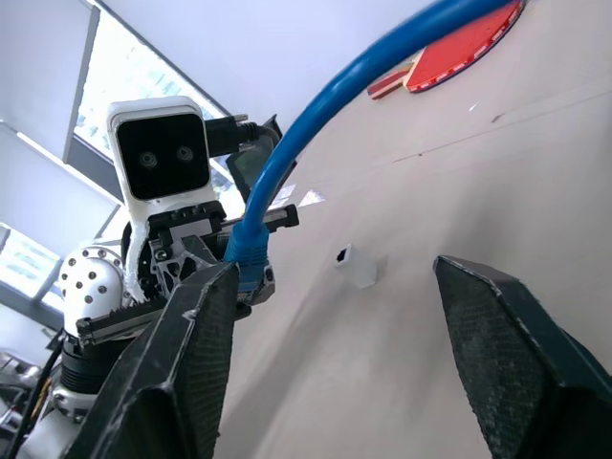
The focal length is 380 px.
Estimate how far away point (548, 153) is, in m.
0.245
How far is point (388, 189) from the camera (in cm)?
38.8
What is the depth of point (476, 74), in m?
0.407
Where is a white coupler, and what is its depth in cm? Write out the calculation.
Position in the image: (356, 265)
Edges: (347, 280), (367, 254)
Apparent size = sqrt((367 - 347)^2 + (280 - 254)^2) = 33 px
Actual size ≈ 2.6 cm
Depth = focal length * actual size / apparent size = 380 * 2.6 / 33 = 29.9 cm
